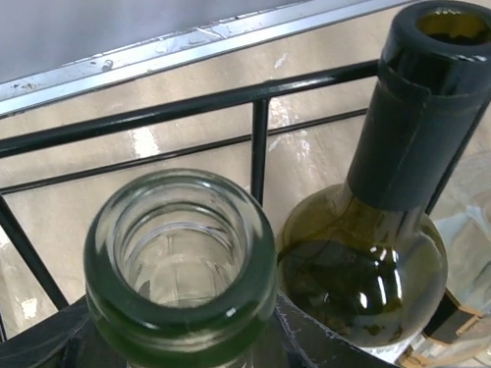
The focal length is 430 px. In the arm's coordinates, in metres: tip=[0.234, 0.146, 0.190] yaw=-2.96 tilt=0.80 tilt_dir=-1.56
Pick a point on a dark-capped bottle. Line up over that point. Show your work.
Dark-capped bottle: pixel (401, 169)
Going straight down, the gripper lands at: (192, 280)
Gap right in the image ≈ 0.059 m
Gap up in the image ≈ 0.039 m
Image right, in the arm's axes = (cos(yaw), sin(yaw)) = (cos(-2.96), sin(-2.96)) = (-0.984, -0.181)
Image up, in the arm's axes = (-sin(yaw), cos(yaw)) = (0.181, -0.984)
Move = gap right × image right + gap up × image up = 0.059 × (-0.984, -0.181) + 0.039 × (0.181, -0.984) = (-0.051, -0.049) m
New position = tip + move = (0.234, 0.146) + (-0.051, -0.049) = (0.183, 0.097) m
Length of the move = √((-0.051)² + (-0.049)²) = 0.071 m
Lined up before moving (within 0.02 m)? 0.071 ≥ 0.02, so no
